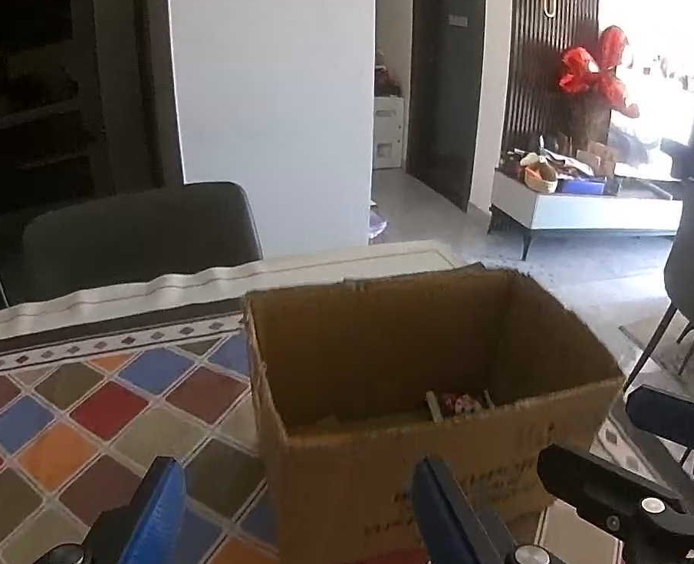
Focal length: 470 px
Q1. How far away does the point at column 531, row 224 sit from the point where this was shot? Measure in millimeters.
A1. 2296 mm

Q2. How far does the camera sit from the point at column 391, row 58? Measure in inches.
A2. 138 in

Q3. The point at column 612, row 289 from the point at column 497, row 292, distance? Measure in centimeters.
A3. 224 cm

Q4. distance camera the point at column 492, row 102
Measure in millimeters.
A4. 2489 mm

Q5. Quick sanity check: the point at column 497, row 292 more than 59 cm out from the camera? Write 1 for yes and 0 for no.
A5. 0

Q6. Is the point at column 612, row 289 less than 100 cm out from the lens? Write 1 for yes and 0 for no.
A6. 0

